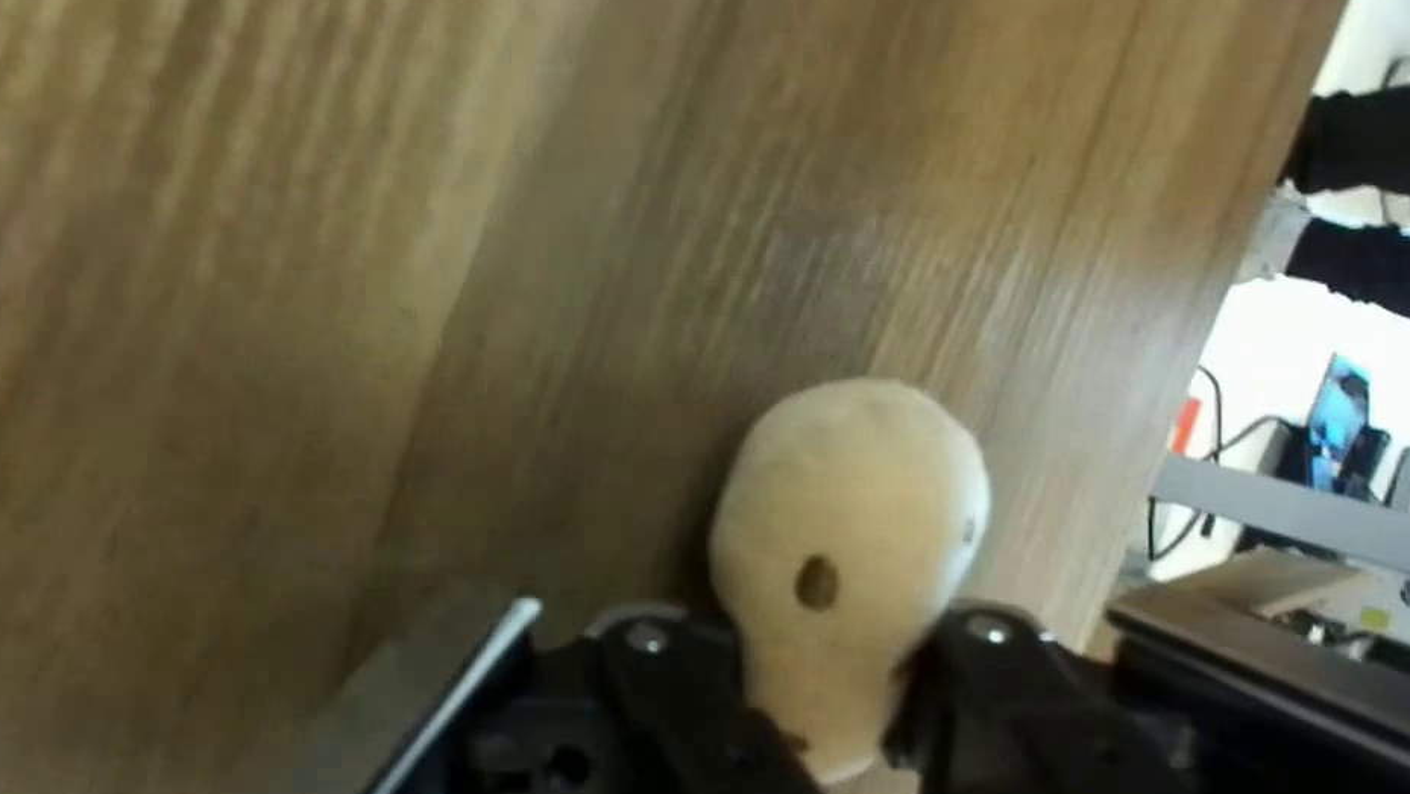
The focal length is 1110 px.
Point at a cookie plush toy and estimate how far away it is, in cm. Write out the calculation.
Position in the image: (853, 504)
Endpoints: (714, 516), (937, 617)
Span in pixels = sqrt((937 - 714)**2 + (617 - 516)**2) = 245 px
True span ~ 3.2 cm
Distance from the camera = focal length * true span / span in pixels = 1110 * 3.2 / 245 = 14.5 cm
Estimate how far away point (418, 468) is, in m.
0.13
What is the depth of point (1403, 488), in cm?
207.7
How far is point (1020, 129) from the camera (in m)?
0.18
